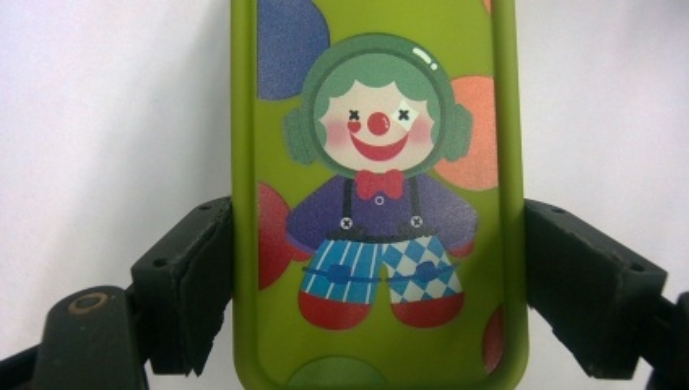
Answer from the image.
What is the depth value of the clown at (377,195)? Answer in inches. Close to 3.3in.
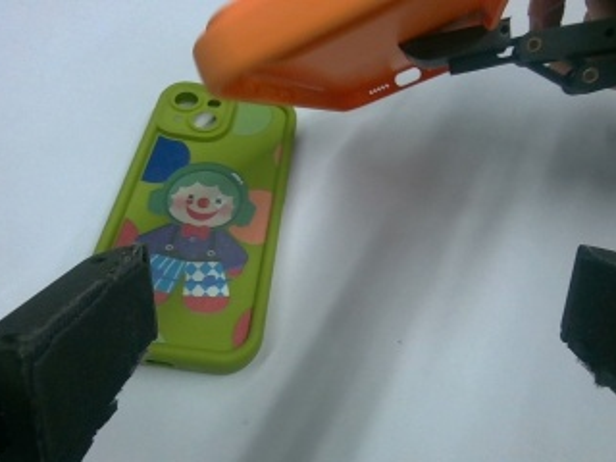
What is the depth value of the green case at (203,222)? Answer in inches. Close to 7.6in.
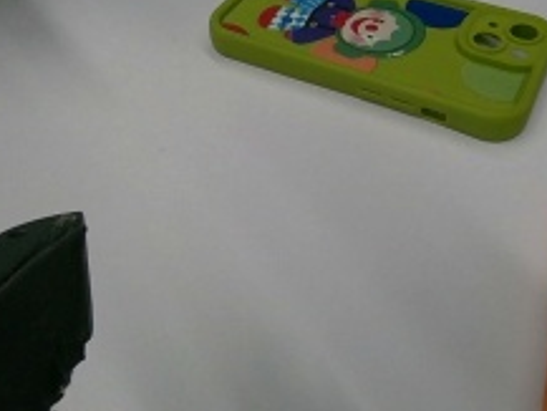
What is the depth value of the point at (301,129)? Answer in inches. Close to 9.1in.
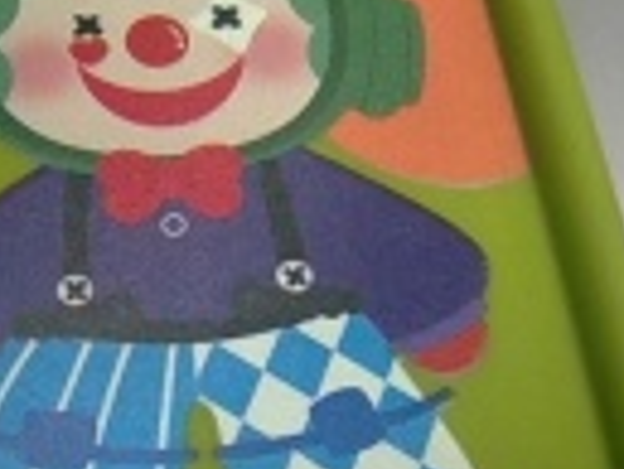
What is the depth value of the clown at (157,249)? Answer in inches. Close to 3.2in.
